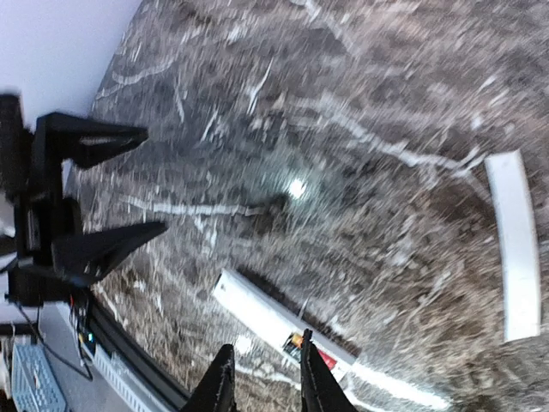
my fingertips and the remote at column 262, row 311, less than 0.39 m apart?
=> yes
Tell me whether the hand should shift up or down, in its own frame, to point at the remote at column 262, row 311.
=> down
